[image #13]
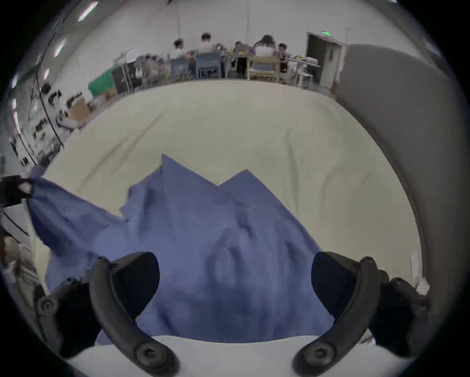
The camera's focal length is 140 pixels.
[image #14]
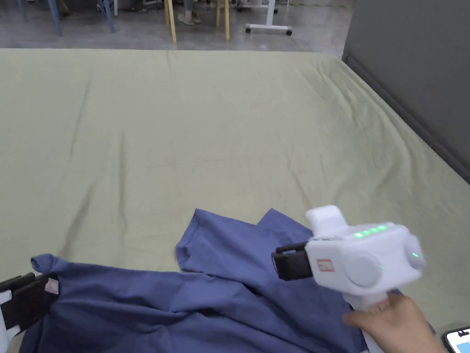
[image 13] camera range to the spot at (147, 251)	16.3 cm
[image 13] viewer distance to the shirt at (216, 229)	19.0 cm
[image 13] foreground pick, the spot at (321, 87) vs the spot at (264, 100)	The spot at (264, 100)
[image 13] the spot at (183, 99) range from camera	55.1 cm
